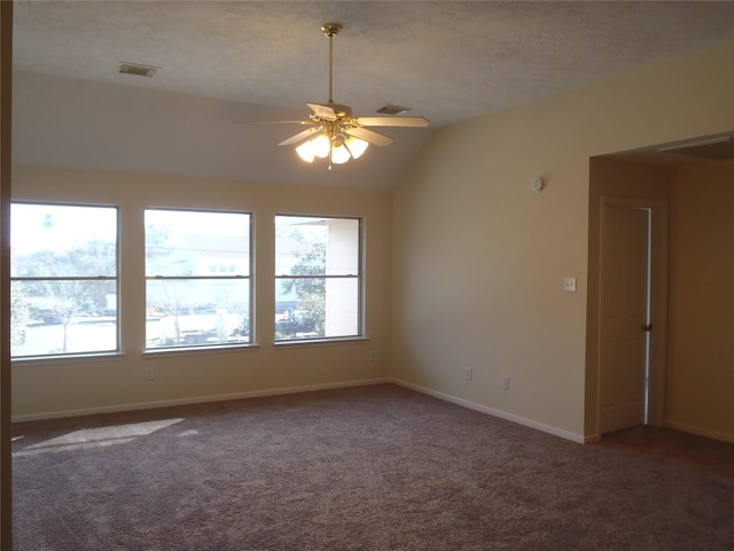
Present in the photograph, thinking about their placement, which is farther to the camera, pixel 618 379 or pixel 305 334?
pixel 305 334

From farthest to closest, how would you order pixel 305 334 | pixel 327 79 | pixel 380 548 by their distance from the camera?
pixel 305 334, pixel 327 79, pixel 380 548

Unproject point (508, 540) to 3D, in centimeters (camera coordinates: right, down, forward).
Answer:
(77, 144, 318)

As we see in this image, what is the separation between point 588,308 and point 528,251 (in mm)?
788

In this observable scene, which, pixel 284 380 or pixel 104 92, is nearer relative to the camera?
pixel 104 92

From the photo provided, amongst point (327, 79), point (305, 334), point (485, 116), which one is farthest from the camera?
point (305, 334)

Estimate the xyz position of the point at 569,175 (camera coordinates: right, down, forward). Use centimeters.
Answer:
(172, -85, 496)

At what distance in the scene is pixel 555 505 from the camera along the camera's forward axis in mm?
3617

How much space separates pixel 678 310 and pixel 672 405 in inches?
34.7

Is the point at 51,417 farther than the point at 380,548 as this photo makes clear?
Yes

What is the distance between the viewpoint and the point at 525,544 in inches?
123

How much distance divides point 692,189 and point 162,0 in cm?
464

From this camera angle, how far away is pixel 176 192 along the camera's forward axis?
5.96m

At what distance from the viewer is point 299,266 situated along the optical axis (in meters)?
6.80

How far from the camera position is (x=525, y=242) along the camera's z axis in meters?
5.38

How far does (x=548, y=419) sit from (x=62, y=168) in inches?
196

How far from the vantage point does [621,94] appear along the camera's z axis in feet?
14.8

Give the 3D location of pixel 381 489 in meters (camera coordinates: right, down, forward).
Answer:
(0.09, 1.41, 3.86)

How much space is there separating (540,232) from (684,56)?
1751mm

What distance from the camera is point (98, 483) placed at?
389 centimetres

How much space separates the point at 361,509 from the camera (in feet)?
11.7

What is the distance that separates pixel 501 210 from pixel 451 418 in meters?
2.05

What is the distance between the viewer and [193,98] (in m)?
5.20
